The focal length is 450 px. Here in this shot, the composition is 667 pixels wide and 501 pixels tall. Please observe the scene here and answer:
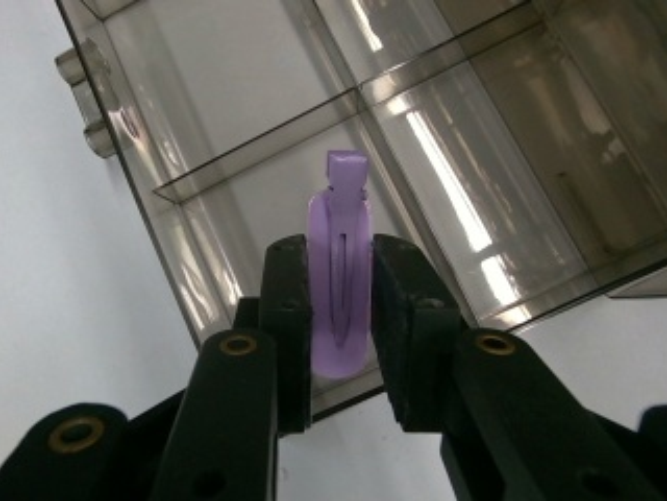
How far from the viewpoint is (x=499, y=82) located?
0.137m

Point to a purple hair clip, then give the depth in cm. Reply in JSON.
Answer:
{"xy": [338, 274], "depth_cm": 9.2}

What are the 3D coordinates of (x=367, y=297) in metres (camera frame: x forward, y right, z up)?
(0.095, 0.007, -0.010)

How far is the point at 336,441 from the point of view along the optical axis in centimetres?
13.1

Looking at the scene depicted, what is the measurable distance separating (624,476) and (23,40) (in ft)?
0.635

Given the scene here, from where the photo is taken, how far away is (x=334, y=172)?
8.7 centimetres

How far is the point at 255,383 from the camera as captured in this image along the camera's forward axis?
0.062 metres

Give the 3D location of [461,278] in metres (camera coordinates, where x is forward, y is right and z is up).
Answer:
(0.133, 0.037, -0.008)

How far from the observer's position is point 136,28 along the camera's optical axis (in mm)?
145

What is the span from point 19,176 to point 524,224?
0.160 m

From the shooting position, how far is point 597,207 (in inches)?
5.25

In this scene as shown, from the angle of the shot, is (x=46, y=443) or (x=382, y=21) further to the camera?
(x=382, y=21)

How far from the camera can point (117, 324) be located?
13.7cm

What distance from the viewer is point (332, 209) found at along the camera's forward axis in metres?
0.089

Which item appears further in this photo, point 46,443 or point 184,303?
point 184,303

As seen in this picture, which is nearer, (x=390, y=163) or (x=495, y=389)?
(x=495, y=389)

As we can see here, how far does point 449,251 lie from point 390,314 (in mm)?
57

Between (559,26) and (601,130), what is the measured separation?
0.033 metres
